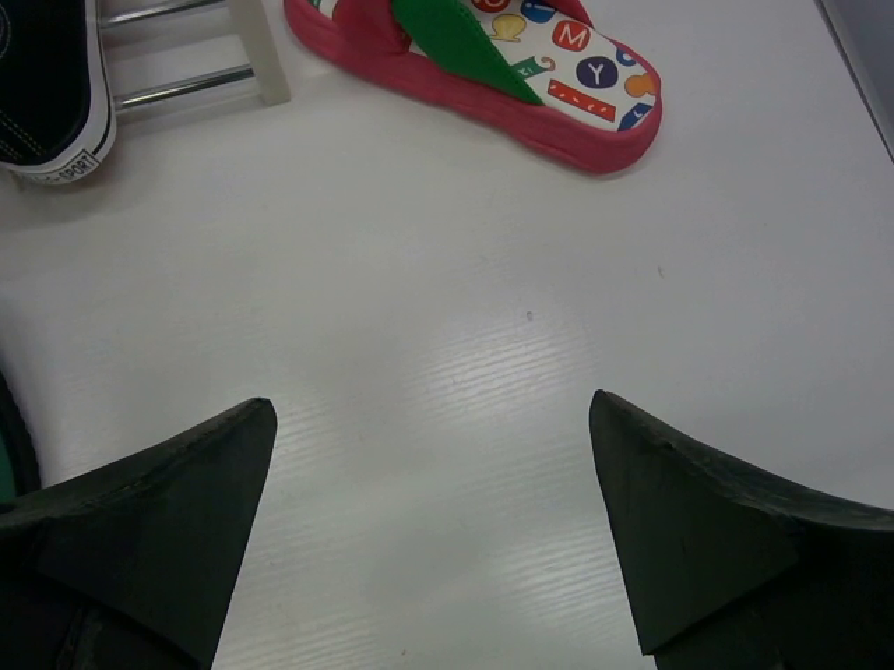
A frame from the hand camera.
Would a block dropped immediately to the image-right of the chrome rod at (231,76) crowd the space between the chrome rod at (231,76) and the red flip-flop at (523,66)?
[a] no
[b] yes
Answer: b
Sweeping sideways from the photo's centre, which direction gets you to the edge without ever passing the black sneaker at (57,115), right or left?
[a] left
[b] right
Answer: b
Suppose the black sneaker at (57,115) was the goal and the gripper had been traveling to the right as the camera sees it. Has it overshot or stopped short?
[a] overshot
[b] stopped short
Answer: a
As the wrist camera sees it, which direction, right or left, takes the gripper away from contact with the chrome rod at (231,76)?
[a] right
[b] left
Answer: a
